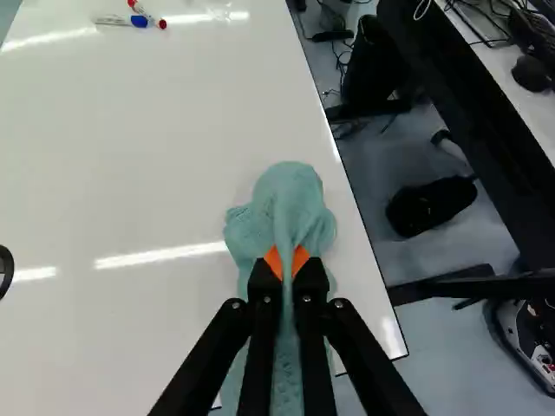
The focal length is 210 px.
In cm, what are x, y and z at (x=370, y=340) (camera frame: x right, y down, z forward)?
(4.2, 6.2, 10.2)

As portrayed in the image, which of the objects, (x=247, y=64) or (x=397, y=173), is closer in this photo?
(x=247, y=64)

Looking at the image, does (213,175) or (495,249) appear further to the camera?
(495,249)

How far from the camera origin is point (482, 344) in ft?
3.177

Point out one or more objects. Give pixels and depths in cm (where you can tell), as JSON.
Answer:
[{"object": "green towel", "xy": [290, 203]}, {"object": "white table", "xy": [129, 190], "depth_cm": 29.2}]

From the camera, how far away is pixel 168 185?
0.974 ft

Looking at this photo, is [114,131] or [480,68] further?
[480,68]

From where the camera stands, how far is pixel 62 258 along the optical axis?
0.845 feet

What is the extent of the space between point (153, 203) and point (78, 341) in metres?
0.179

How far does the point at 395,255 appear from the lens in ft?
3.564

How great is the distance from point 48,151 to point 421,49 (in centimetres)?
90.2

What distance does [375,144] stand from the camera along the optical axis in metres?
1.311

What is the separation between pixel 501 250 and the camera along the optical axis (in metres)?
1.138

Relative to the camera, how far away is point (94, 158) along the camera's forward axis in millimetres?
305

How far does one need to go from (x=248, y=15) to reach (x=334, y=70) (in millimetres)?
1316

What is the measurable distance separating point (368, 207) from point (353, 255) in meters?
0.971

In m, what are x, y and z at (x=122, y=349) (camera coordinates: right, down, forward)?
(-0.183, 0.151, 0.230)

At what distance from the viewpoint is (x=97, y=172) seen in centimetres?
29.8
